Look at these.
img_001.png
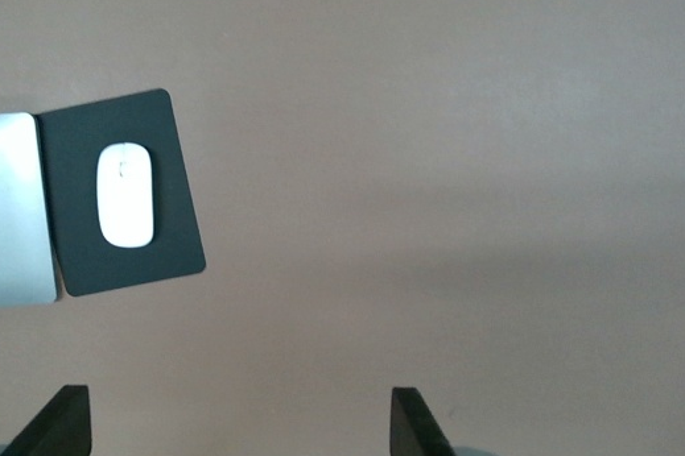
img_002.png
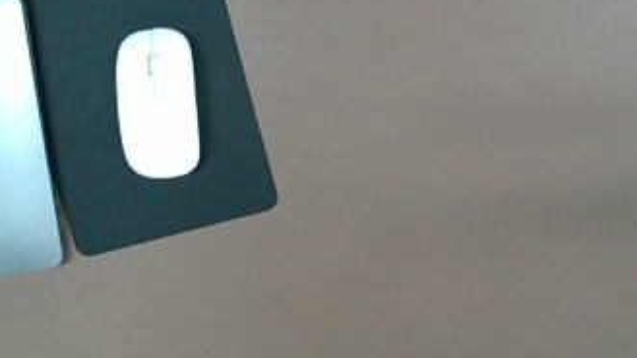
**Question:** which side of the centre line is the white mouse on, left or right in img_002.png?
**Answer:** Left

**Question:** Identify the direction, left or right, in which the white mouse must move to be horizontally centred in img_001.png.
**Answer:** Right

